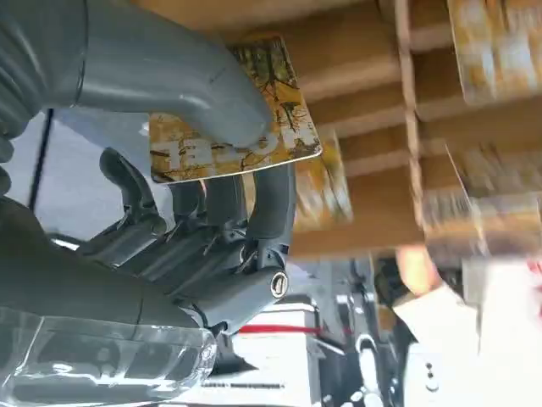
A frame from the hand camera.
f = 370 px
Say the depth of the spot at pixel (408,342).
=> Close to 1914 millimetres.
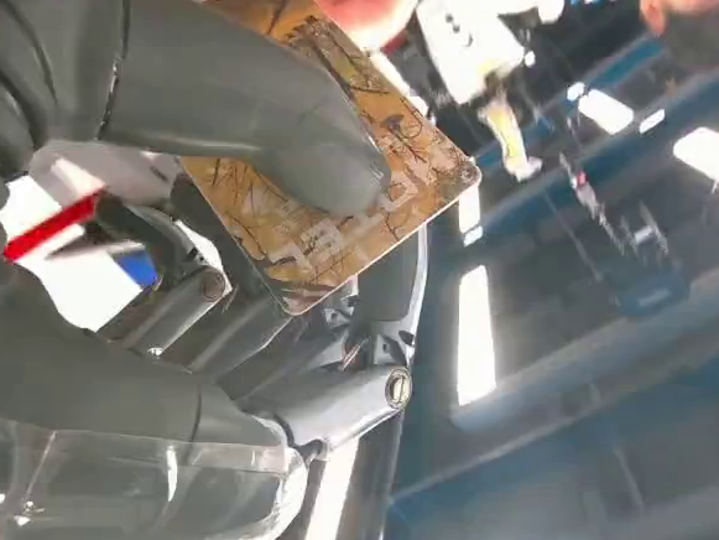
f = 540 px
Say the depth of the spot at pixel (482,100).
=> Close to 2032 millimetres.
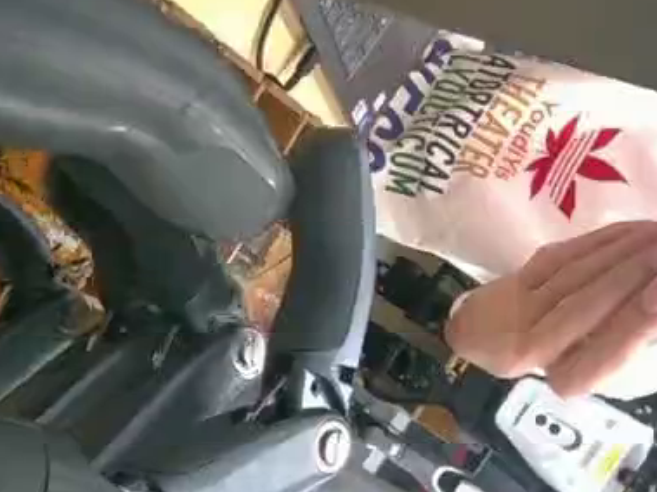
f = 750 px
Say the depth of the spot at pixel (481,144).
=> Close to 993 millimetres.
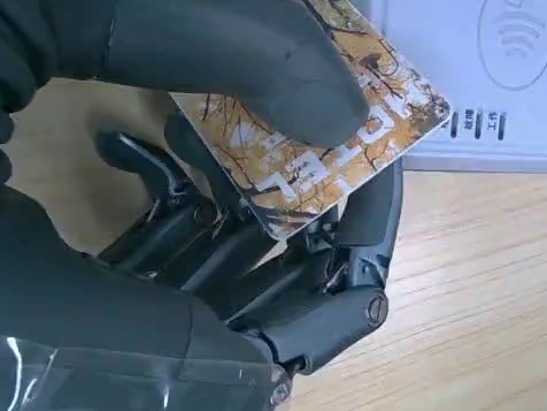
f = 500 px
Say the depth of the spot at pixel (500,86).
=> Close to 141 millimetres.
